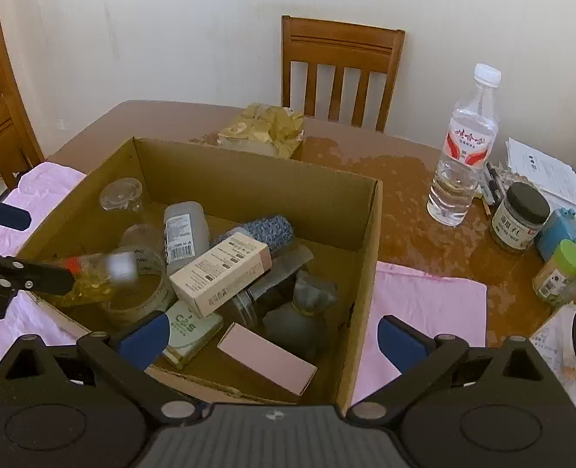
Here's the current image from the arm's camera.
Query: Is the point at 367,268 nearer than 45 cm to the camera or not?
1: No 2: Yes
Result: 2
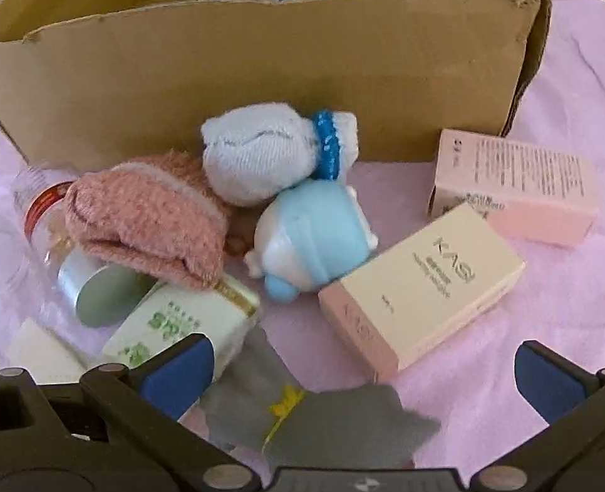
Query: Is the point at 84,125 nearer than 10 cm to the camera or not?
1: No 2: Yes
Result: 1
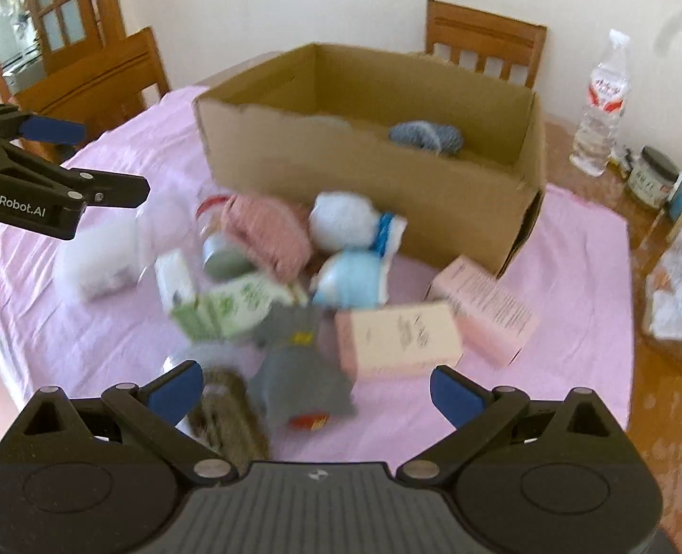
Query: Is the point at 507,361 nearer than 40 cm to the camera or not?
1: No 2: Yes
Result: 2
